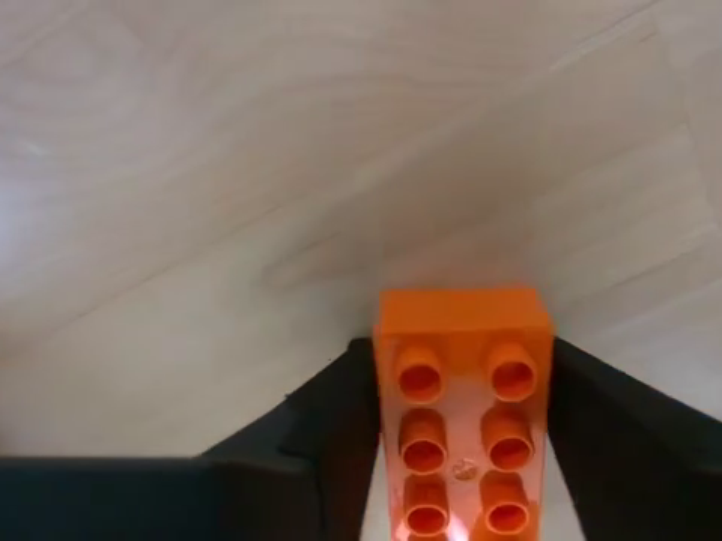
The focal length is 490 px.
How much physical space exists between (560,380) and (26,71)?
4.45 inches

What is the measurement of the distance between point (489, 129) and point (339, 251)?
39 millimetres

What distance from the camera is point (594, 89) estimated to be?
0.088m

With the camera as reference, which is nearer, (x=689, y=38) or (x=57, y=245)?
(x=689, y=38)

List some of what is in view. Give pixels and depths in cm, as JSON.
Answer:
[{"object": "orange block", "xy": [459, 414], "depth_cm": 8.9}]

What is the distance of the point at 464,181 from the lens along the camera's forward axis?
0.096 meters

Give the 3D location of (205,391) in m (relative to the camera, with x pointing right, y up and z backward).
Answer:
(-0.036, -0.028, -0.117)

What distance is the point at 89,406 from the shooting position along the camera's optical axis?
12.0 centimetres

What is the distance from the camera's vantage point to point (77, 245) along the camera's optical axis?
10.6 cm

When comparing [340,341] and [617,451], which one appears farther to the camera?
[340,341]

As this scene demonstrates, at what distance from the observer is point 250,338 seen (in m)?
0.111

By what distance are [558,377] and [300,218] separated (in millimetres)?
59

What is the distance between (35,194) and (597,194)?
0.113m

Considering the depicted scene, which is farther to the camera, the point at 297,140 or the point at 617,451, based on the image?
the point at 297,140

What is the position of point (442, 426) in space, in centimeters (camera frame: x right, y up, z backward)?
(1.5, -2.9, -9.0)

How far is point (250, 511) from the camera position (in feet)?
0.151

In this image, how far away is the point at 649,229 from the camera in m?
0.097

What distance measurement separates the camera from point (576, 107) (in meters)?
0.090
